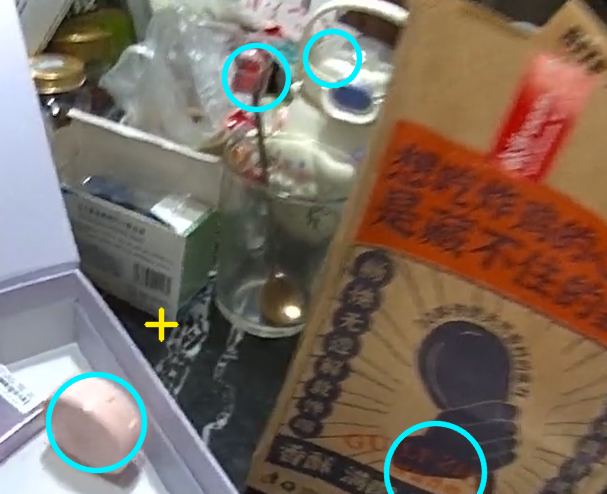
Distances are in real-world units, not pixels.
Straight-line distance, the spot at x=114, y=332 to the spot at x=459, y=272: 16.8 centimeters.
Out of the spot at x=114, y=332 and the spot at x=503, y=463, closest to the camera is the spot at x=503, y=463.
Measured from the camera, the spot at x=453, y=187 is 17.5 centimeters away.
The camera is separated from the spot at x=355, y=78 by 38.5 centimeters.
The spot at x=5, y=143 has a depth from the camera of 28.1 centimeters.
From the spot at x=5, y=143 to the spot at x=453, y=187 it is 23.5 centimeters.
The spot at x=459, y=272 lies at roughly 18.9 centimeters from the camera.
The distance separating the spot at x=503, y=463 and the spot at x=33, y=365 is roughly 25.4 centimeters.
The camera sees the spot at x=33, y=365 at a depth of 29.9 centimeters.
